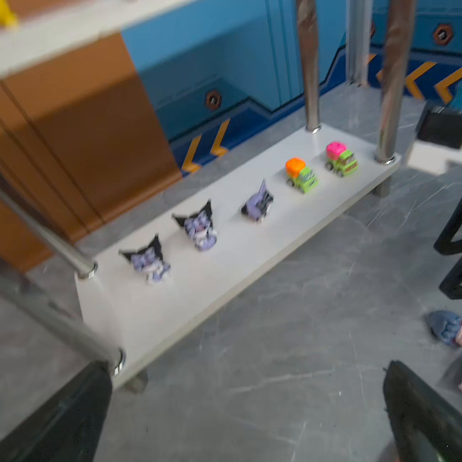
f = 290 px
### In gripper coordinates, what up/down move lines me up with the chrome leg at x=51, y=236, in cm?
Down: 10.0 cm

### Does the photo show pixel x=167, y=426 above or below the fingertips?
Below

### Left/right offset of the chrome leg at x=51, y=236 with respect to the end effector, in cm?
Left: 25.1 cm

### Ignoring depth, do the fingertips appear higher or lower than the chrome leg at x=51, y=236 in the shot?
Lower

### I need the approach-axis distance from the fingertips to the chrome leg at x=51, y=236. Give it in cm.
25.2 cm

